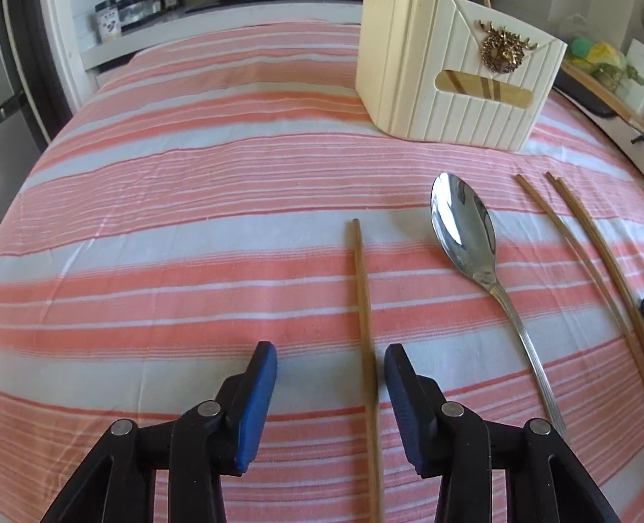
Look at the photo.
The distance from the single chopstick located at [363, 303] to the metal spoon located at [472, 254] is 0.07 metres.
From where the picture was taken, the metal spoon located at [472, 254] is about 0.15 metres away.
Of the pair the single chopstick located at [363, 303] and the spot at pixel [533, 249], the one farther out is the spot at pixel [533, 249].
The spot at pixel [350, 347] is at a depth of 0.13 metres.
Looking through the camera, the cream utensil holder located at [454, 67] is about 0.17 metres away.
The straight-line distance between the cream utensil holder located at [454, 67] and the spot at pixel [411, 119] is 0.05 metres.
